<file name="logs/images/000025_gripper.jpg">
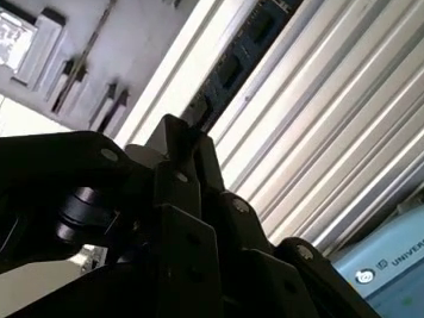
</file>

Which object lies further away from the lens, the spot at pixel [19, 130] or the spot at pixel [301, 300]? spot at pixel [19, 130]
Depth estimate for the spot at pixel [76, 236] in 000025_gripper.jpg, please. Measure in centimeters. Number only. 10.2
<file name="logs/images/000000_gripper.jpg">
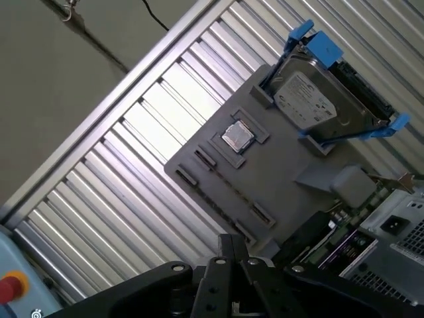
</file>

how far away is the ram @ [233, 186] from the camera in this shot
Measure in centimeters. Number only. 36.1
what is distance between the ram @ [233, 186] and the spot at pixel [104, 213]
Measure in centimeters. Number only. 18.8
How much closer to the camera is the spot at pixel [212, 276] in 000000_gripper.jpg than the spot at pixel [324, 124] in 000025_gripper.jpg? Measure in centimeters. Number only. 29.3
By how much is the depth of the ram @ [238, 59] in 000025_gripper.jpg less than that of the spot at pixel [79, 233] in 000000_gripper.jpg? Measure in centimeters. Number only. 22.9
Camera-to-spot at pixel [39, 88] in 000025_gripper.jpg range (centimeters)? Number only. 33.8
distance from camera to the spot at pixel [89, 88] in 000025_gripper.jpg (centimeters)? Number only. 34.4
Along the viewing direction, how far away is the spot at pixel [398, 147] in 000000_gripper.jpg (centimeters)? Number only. 36.5
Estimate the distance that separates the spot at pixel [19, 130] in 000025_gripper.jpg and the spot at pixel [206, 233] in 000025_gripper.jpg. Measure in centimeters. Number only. 30.8
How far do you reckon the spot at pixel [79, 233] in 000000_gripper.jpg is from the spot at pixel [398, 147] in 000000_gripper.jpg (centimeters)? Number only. 47.0
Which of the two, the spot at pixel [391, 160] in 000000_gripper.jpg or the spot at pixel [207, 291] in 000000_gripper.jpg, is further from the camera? spot at pixel [391, 160] in 000000_gripper.jpg
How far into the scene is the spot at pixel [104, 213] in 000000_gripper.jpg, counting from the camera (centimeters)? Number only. 37.4
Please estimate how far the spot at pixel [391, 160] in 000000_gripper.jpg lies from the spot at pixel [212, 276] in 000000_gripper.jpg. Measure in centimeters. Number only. 37.4
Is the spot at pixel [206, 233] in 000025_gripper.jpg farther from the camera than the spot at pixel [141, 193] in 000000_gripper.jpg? No
